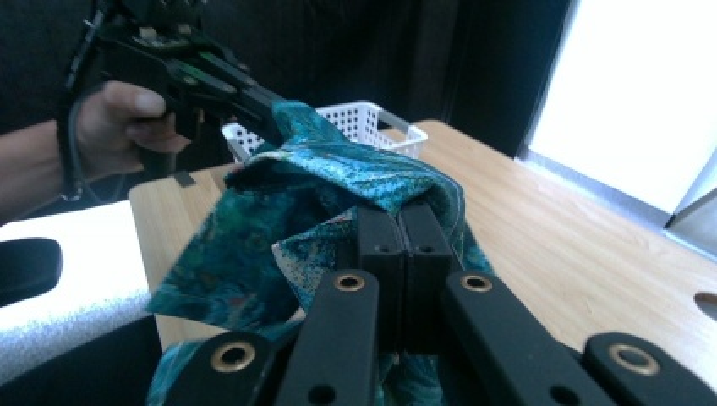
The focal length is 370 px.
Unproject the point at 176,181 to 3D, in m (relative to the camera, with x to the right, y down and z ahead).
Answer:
(-0.271, -0.031, 0.548)

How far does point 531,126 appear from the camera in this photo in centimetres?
185.3

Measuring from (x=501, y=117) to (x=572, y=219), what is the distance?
50.16 inches

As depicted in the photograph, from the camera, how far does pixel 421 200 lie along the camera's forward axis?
115mm

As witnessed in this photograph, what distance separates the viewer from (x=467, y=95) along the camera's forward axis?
169.1 centimetres

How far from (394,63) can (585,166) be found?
1.058 meters

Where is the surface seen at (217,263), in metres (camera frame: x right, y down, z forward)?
(-0.069, 0.030, 0.180)

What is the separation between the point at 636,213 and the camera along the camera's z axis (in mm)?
1640

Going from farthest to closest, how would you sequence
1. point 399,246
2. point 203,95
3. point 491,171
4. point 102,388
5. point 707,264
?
point 491,171 → point 707,264 → point 102,388 → point 203,95 → point 399,246

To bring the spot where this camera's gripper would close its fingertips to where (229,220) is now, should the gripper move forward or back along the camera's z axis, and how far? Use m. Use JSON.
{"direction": "forward", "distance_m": 0.063}

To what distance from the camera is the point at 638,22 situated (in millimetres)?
1353

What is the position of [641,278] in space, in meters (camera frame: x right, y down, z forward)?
(0.333, 0.089, 0.428)

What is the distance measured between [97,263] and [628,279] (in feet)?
3.875

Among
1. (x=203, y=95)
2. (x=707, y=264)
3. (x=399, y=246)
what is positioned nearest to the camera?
(x=399, y=246)

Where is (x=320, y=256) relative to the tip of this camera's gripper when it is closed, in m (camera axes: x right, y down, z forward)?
(-0.021, 0.011, 0.008)

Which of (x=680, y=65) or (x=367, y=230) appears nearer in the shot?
(x=367, y=230)

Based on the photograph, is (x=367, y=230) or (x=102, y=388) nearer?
(x=367, y=230)

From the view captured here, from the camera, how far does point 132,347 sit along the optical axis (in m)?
0.385

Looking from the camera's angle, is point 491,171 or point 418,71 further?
point 418,71

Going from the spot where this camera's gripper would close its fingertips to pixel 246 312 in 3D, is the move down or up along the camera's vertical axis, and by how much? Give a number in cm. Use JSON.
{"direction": "down", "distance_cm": 4.9}

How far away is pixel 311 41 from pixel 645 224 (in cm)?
160.3

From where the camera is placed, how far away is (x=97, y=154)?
11.01 inches

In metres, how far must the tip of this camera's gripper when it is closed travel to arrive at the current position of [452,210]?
0.031

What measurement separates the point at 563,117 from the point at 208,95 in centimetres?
187.1

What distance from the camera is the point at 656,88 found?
140.5 cm

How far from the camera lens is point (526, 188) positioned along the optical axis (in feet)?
1.911

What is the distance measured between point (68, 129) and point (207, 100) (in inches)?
4.95
